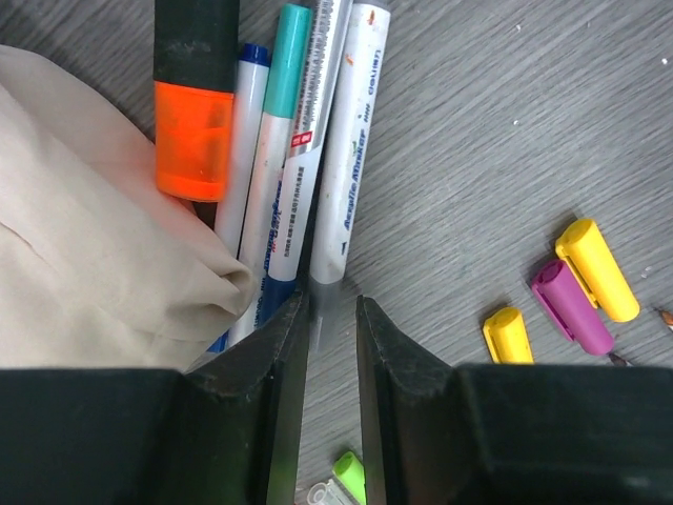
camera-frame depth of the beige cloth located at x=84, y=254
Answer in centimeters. 9.7 centimeters
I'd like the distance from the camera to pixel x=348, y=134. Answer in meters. 0.120 meters
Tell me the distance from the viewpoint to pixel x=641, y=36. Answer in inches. 4.8 inches
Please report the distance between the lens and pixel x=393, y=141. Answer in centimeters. 13.5 centimeters
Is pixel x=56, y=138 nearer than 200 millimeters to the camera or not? Yes
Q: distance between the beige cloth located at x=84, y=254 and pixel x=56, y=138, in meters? 0.029 meters
